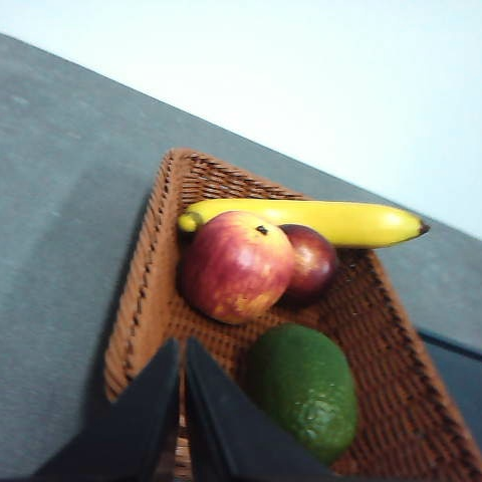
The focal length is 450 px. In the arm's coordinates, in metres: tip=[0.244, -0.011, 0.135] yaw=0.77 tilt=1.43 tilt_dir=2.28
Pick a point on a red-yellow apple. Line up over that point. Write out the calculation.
Red-yellow apple: pixel (236, 266)
Spot straight below the gripper: below the picture
Offset right in the picture: about 0.054 m
Offset up in the picture: about 0.140 m
Picture right, in the arm's axes = (cos(yaw), sin(yaw)) = (cos(0.77), sin(0.77)) = (0.718, 0.696)
Picture up, in the arm's axes = (-sin(yaw), cos(yaw)) = (-0.696, 0.718)
Move = offset right * picture right + offset up * picture up = 0.054 * (0.718, 0.696) + 0.140 * (-0.696, 0.718) = (-0.059, 0.138) m
New position = tip + move = (0.244, -0.011) + (-0.059, 0.138) = (0.185, 0.127) m
Length of the move = sqrt((-0.059)^2 + 0.138^2) = 0.150 m
Already lined up (within 0.02 m)? 0.150 >= 0.02, so no
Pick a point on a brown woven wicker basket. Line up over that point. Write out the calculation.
Brown woven wicker basket: pixel (145, 292)
Spot straight below the gripper: below the picture
Offset right in the picture: about 0.000 m
Offset up in the picture: about 0.089 m
Picture right, in the arm's axes = (cos(yaw), sin(yaw)) = (cos(0.77), sin(0.77)) = (0.718, 0.696)
Picture up, in the arm's axes = (-sin(yaw), cos(yaw)) = (-0.696, 0.718)
Move = offset right * picture right + offset up * picture up = 0.000 * (0.718, 0.696) + 0.089 * (-0.696, 0.718) = (-0.062, 0.064) m
New position = tip + move = (0.244, -0.011) + (-0.062, 0.064) = (0.182, 0.053) m
Length of the move = sqrt((-0.062)^2 + 0.064^2) = 0.089 m
Already lined up (within 0.02 m)? 0.089 >= 0.02, so no
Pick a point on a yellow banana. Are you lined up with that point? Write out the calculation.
Yellow banana: pixel (304, 221)
Spot straight below the gripper: below the picture
Offset right in the picture: about 0.122 m
Offset up in the picture: about 0.238 m
Picture right, in the arm's axes = (cos(yaw), sin(yaw)) = (cos(0.77), sin(0.77)) = (0.718, 0.696)
Picture up, in the arm's axes = (-sin(yaw), cos(yaw)) = (-0.696, 0.718)
Move = offset right * picture right + offset up * picture up = 0.122 * (0.718, 0.696) + 0.238 * (-0.696, 0.718) = (-0.078, 0.256) m
New position = tip + move = (0.244, -0.011) + (-0.078, 0.256) = (0.166, 0.245) m
Length of the move = sqrt((-0.078)^2 + 0.256^2) = 0.268 m
Lined up (within 0.02 m)? 0.268 >= 0.02, so no
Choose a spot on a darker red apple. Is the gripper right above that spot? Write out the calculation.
Darker red apple: pixel (310, 262)
Spot straight below the gripper: below the picture
Offset right in the picture: about 0.117 m
Offset up in the picture: about 0.184 m
Picture right, in the arm's axes = (cos(yaw), sin(yaw)) = (cos(0.77), sin(0.77)) = (0.718, 0.696)
Picture up, in the arm's axes = (-sin(yaw), cos(yaw)) = (-0.696, 0.718)
Move = offset right * picture right + offset up * picture up = 0.117 * (0.718, 0.696) + 0.184 * (-0.696, 0.718) = (-0.044, 0.214) m
New position = tip + move = (0.244, -0.011) + (-0.044, 0.214) = (0.200, 0.203) m
Length of the move = sqrt((-0.044)^2 + 0.214^2) = 0.218 m
Lined up (within 0.02 m)? 0.218 >= 0.02, so no
